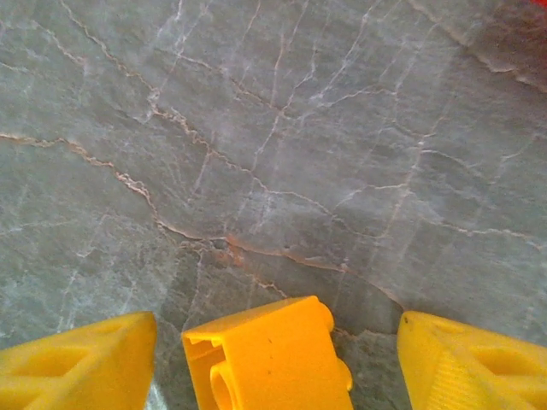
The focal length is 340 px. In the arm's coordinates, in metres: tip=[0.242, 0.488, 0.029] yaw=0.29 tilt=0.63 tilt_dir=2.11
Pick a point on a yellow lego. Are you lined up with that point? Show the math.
Yellow lego: at (270, 359)
Spot straight below the gripper: (278, 327)
Error right in the picture: about 0.001 m
Error up in the picture: about -0.003 m
Picture right, in the arm's axes = (cos(yaw), sin(yaw)) = (cos(0.29), sin(0.29)) = (0.958, 0.286)
Picture up, in the arm's axes = (-sin(yaw), cos(yaw)) = (-0.286, 0.958)
Move = error right * picture right + error up * picture up = 0.001 * (0.958, 0.286) + (-0.003) * (-0.286, 0.958) = (0.002, -0.003) m
New position = tip + move = (0.242, 0.488) + (0.002, -0.003) = (0.244, 0.485) m
Distance to move = sqrt(0.002^2 + (-0.003)^2) = 0.004 m
Lined up (within 0.02 m)? 0.004 < 0.02, so yes
